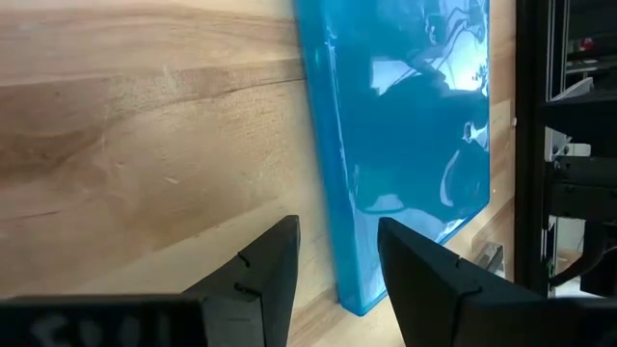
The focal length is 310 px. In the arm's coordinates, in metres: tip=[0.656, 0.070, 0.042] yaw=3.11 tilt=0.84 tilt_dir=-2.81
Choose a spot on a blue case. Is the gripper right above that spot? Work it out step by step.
Blue case: pixel (395, 52)
Where the gripper would land: (320, 226)
Gap right in the image ≈ 0.036 m
Gap up in the image ≈ 0.068 m
Image right, in the arm's axes = (cos(yaw), sin(yaw)) = (cos(3.11), sin(3.11)) = (-1.000, 0.032)
Image up, in the arm's axes = (-sin(yaw), cos(yaw)) = (-0.032, -1.000)
Move = gap right × image right + gap up × image up = 0.036 × (-1.000, 0.032) + 0.068 × (-0.032, -1.000) = (-0.038, -0.067) m
Goal = tip + move = (0.656, 0.070) + (-0.038, -0.067) = (0.618, 0.003) m
Length of the move = √((-0.038)² + (-0.067)²) = 0.077 m
Lined up (within 0.02 m)? 0.077 ≥ 0.02, so no
